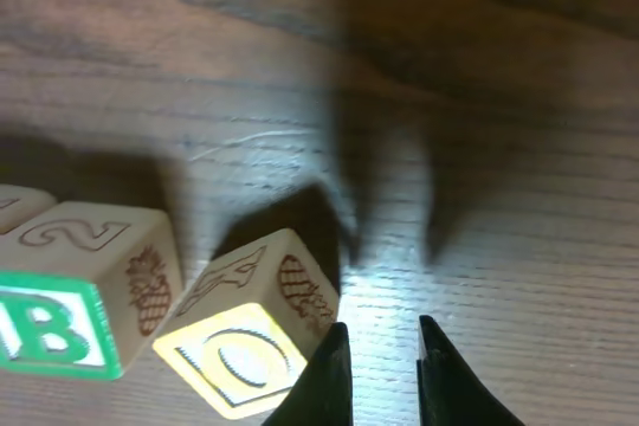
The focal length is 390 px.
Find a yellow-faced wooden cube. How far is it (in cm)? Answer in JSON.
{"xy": [246, 329], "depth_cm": 8.2}
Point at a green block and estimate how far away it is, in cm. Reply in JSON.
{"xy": [57, 336], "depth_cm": 8.4}
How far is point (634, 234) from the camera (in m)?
0.100
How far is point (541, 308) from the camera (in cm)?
11.3
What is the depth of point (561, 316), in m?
0.114
